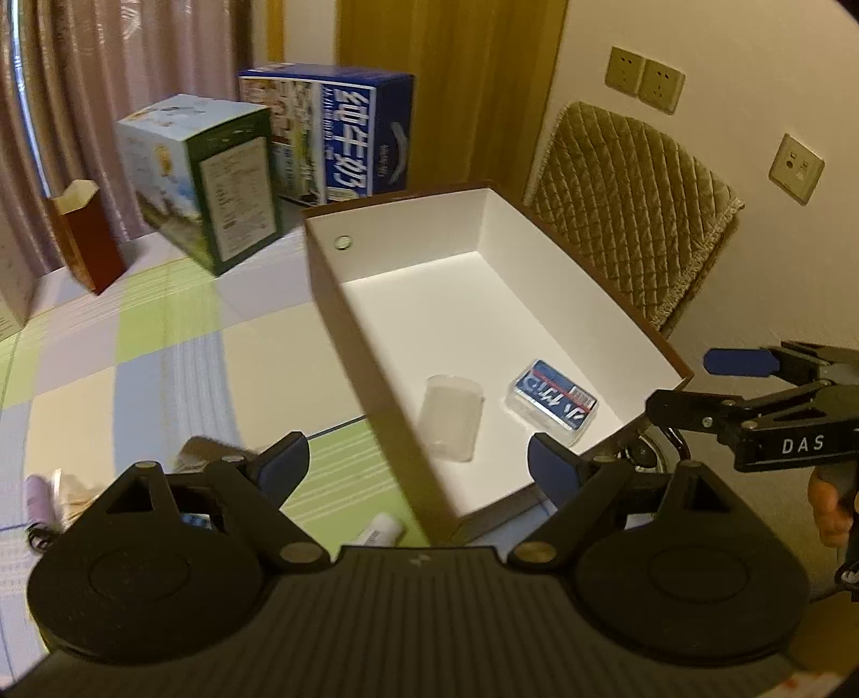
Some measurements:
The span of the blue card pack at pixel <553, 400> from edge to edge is 5.8 centimetres.
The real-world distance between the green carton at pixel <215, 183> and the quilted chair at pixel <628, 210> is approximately 66.5 centimetres.
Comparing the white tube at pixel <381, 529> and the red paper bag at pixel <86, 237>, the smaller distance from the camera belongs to the white tube.
